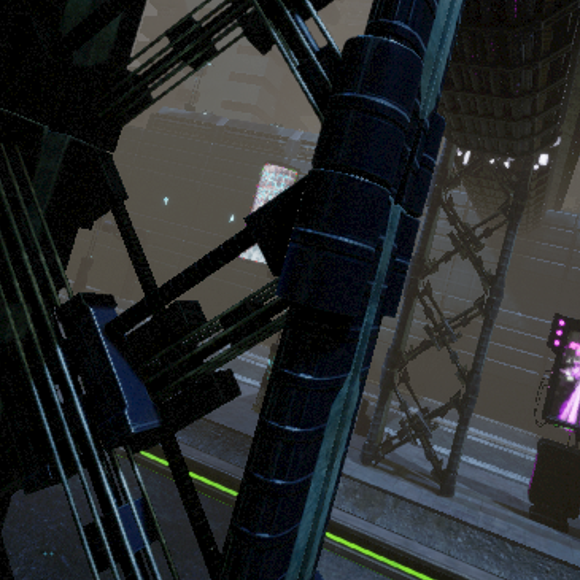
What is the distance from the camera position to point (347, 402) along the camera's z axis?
2.89 meters

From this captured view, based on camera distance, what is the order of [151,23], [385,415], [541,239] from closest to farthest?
[385,415] < [541,239] < [151,23]

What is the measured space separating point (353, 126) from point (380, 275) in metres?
0.91

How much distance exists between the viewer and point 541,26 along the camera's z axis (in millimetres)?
7294

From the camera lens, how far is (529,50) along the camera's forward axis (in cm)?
815

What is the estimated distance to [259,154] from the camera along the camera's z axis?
111 feet

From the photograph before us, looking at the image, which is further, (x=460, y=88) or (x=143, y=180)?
(x=143, y=180)

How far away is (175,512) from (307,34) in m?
13.1

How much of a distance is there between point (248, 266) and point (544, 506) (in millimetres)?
23170

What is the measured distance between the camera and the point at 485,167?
1580cm

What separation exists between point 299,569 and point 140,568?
801 mm

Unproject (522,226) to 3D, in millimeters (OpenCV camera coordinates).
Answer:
(11811, -3265, 24069)

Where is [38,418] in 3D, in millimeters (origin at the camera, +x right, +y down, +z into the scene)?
(-1335, 683, 3122)

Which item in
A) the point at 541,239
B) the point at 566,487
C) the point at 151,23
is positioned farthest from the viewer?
the point at 151,23

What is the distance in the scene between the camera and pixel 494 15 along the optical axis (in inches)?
292

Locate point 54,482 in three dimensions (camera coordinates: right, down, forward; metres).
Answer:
(-1.25, 1.03, 3.14)

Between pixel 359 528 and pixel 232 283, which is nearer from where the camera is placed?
pixel 359 528

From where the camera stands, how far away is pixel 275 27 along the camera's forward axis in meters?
2.82

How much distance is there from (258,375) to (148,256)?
16.5m

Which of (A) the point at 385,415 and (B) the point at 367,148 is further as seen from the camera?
(A) the point at 385,415

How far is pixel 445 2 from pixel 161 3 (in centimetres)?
6405

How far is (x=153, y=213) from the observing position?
1481 inches

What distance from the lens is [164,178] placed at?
37116 mm
